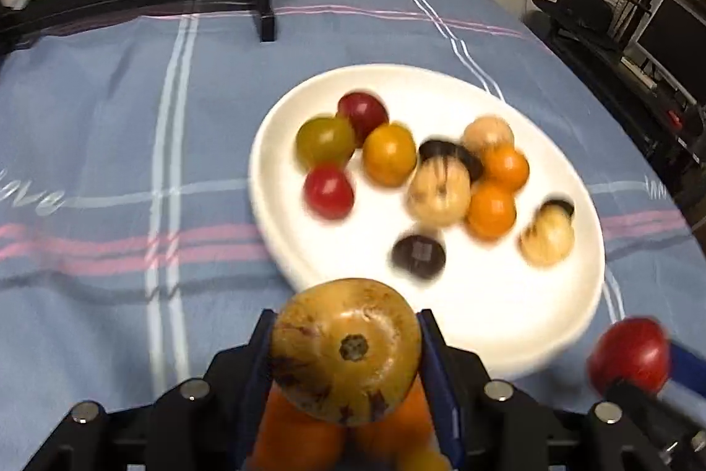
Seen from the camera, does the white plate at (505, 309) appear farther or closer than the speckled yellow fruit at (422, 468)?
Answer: farther
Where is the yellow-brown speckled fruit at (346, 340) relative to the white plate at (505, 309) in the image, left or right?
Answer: left
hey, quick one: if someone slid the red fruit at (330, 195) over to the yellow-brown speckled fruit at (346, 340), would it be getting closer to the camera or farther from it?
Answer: closer
